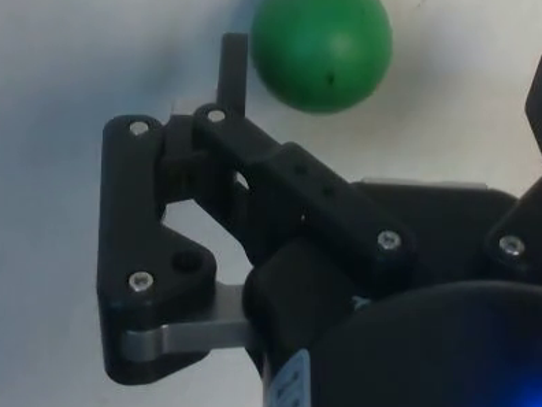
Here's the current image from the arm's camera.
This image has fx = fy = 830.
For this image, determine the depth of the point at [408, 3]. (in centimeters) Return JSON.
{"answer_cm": 27}

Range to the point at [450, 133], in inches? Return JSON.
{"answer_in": 12}

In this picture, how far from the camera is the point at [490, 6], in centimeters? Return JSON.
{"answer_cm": 28}

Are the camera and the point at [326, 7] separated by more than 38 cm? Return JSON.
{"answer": false}

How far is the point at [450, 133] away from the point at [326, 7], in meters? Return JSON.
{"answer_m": 0.09}

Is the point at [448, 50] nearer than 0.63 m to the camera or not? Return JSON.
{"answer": true}

